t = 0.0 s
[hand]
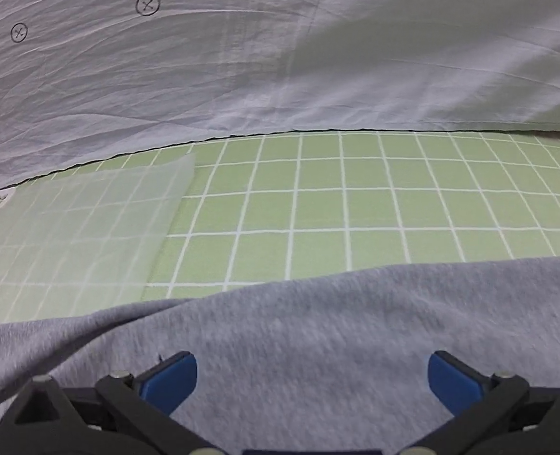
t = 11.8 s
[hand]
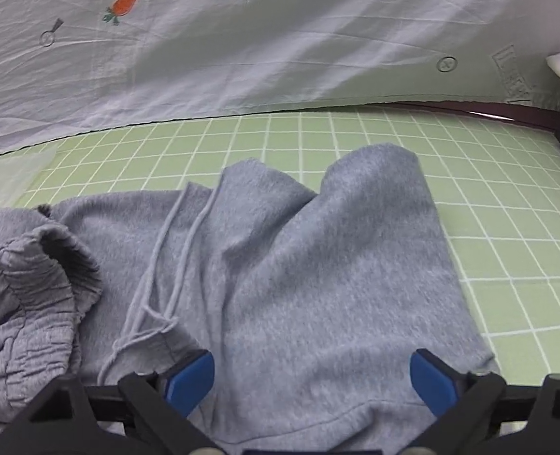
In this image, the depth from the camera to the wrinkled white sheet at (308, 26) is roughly 41 cm.
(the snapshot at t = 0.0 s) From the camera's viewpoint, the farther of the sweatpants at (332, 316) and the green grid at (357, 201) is the green grid.
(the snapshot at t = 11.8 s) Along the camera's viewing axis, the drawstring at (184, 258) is 23 cm out.
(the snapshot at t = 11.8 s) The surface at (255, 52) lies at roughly 44 cm from the camera.
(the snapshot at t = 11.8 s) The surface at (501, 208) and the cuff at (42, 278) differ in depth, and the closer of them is the cuff at (42, 278).
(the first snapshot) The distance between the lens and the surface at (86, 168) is 38 cm.
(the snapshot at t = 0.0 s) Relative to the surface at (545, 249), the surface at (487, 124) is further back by 12 cm.
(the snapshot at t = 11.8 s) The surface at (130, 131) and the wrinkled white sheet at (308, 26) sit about 27 cm from each other.
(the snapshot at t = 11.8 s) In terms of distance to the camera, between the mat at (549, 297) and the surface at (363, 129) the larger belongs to the surface at (363, 129).
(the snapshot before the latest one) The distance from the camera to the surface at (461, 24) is 29 cm.
